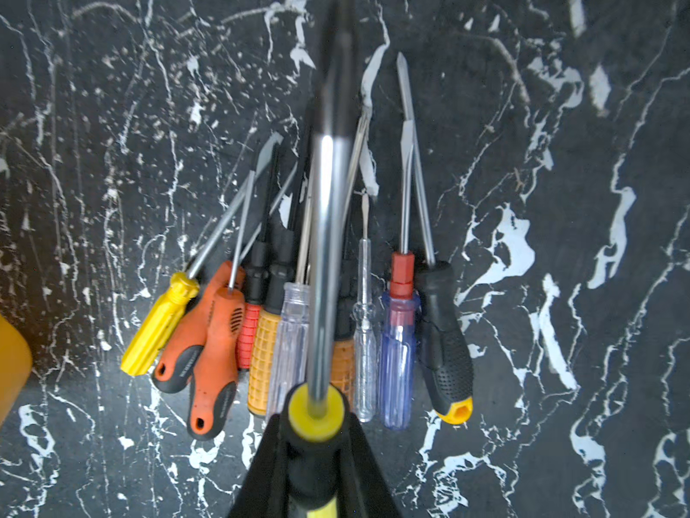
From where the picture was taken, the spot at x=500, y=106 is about 0.157 meters away.
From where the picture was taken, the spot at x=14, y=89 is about 0.145 meters away.
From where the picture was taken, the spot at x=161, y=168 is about 0.157 meters away.
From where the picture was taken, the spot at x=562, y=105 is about 0.158 meters away.
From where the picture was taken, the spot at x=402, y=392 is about 0.169 meters away.
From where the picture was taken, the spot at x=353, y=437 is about 0.073 meters away.
